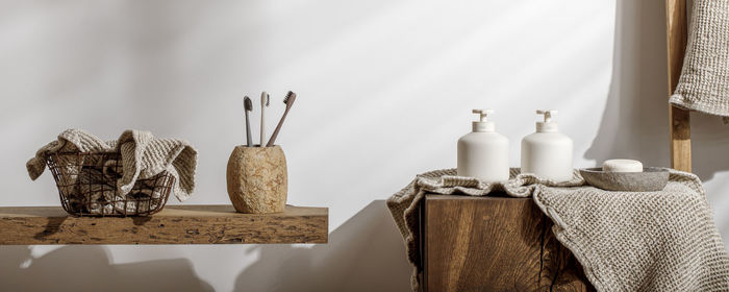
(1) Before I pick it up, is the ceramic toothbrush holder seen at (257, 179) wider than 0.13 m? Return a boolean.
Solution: False
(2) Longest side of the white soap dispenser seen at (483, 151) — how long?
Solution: 0.12 m
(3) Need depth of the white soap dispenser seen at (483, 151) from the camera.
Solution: 1.55 m
